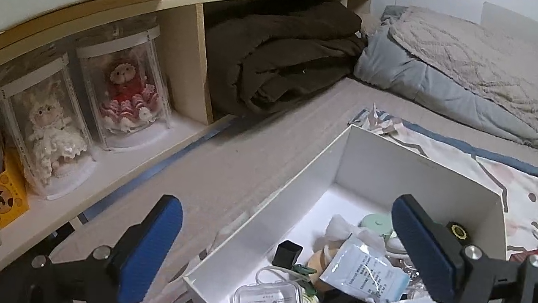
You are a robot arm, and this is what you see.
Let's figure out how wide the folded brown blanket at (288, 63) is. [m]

0.197 meters

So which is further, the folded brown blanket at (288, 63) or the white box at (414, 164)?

the folded brown blanket

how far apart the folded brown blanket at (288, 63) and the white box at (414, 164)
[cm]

31.6 centimeters

